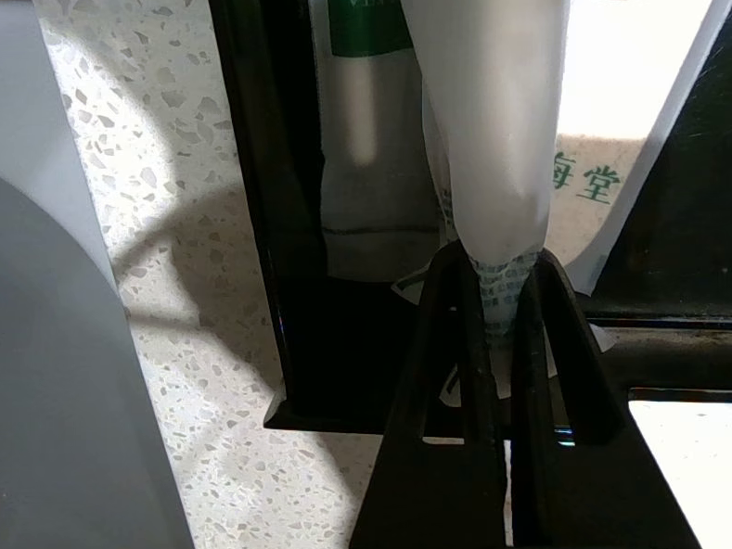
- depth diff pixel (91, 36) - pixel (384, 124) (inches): 1
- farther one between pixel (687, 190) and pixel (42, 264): pixel (42, 264)
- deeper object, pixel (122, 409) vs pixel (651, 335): pixel (122, 409)
